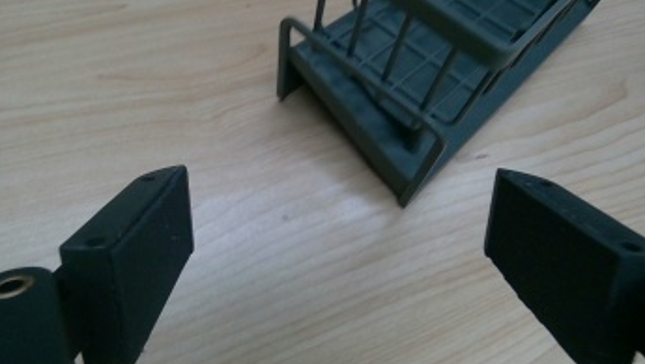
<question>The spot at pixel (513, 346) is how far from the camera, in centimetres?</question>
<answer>18.5 cm.</answer>
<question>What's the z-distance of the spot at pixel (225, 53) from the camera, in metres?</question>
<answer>0.242 m.</answer>
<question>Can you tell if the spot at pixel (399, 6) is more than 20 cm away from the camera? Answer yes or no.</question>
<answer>No.</answer>
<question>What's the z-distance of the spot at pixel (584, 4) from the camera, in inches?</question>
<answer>11.5 in.</answer>
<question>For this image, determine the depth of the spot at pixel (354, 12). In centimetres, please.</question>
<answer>22.1 cm.</answer>
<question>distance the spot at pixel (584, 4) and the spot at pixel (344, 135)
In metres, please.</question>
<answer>0.211 m.</answer>
